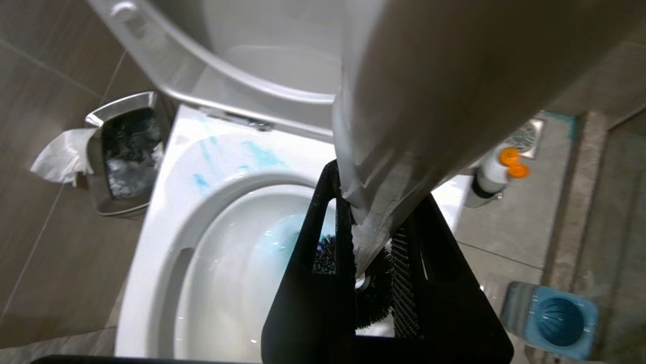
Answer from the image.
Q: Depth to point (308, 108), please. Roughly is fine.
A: 15 inches
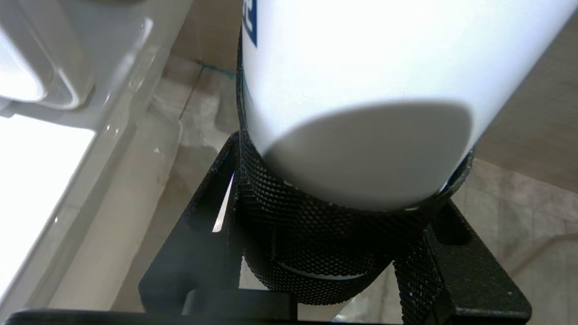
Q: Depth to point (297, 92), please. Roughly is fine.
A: 2 inches
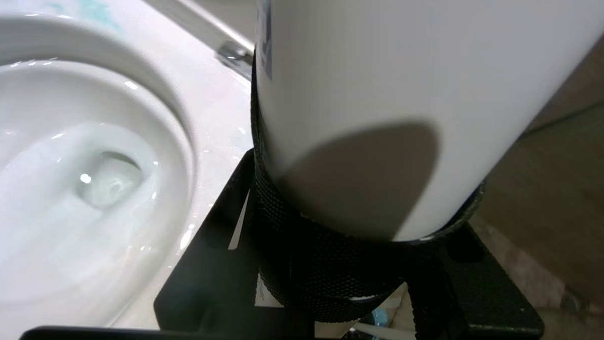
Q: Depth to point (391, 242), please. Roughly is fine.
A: 3 inches
